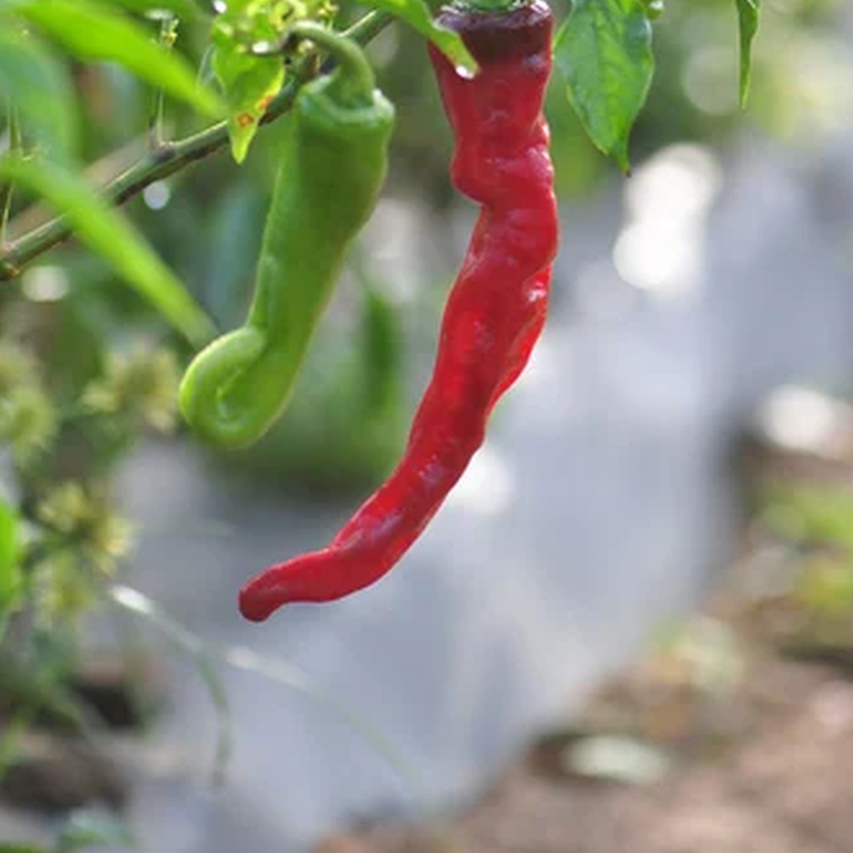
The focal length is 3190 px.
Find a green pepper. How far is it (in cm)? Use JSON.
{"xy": [295, 248], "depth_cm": 64.2}
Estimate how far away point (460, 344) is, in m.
0.681
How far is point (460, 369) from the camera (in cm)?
68.1
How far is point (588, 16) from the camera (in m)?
0.642
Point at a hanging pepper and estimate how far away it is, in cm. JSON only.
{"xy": [478, 289], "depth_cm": 68.1}
